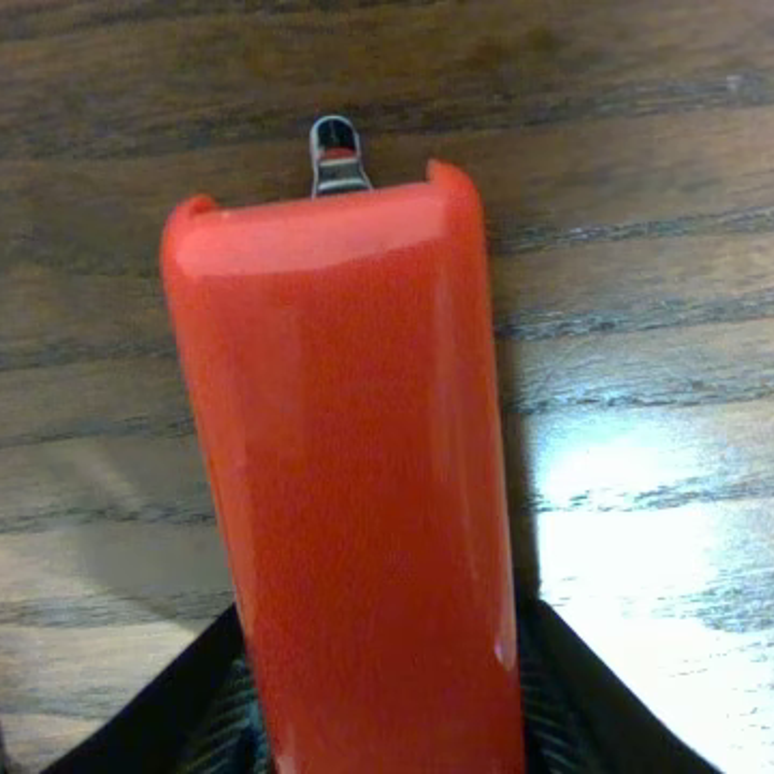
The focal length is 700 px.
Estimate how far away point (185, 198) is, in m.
0.073
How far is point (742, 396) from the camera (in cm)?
8.3
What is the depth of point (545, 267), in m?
0.076
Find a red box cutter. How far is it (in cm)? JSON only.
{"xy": [327, 287], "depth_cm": 4.7}
